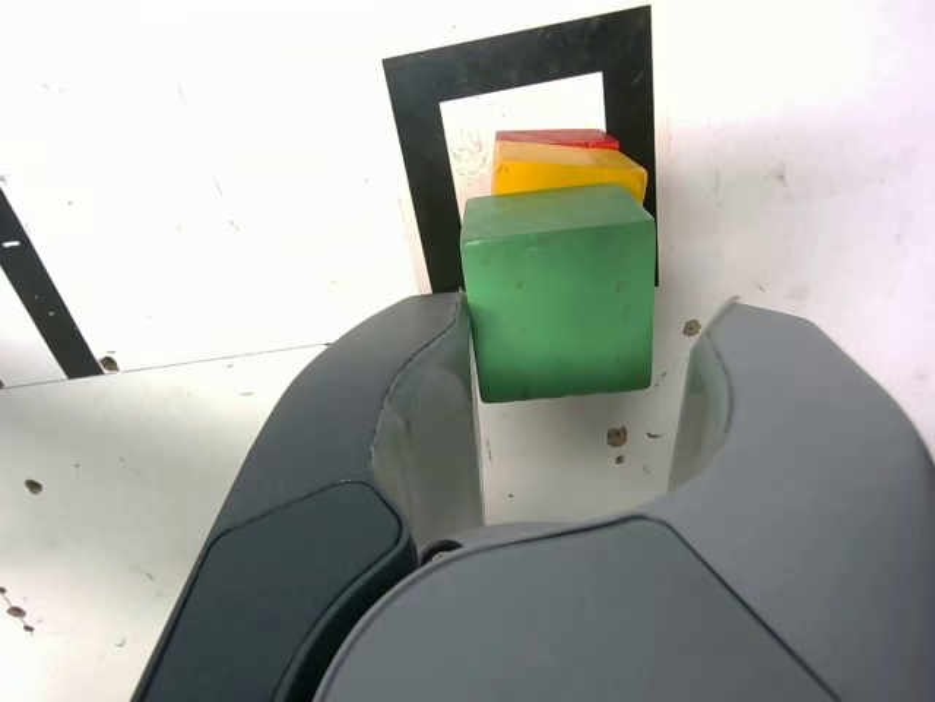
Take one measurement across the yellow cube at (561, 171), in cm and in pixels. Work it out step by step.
Actual span ≈ 4.2 cm
Edge pixels: (493, 167), (646, 176)
Span in pixels = √((646 - 493)² + (176 - 167)²) = 153 px
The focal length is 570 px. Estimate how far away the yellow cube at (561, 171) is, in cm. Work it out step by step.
Distance from the camera = focal length × actual span / span in pixels = 570 × 4.2 / 153 = 15.6 cm
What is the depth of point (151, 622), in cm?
36.6
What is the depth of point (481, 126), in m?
0.219
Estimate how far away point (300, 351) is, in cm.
26.8
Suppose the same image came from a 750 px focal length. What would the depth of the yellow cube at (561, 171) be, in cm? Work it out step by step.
Distance from the camera = focal length × actual span / span in pixels = 750 × 4.2 / 153 = 20.6 cm
